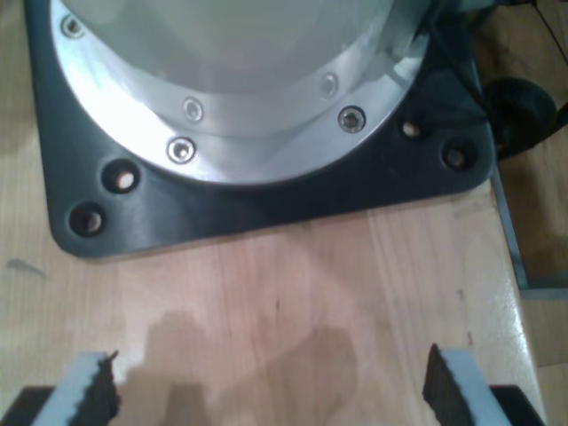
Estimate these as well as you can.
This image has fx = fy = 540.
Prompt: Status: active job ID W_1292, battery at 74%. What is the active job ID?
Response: The active job ID is W_1292.

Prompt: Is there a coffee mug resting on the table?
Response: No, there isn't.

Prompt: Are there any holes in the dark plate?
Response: Yes, the dark plate has several holes near its corners.

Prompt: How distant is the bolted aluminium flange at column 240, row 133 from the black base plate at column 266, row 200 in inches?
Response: 0.9

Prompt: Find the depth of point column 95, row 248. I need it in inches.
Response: 6.8

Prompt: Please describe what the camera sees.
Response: A round, silvery metal base is bolted onto a black plate with rounded corners, which sits on a light wooden tabletop. Two gripper fingertips show at the bottom corners of the view, and a dark cable and a black rounded object are off to the right.

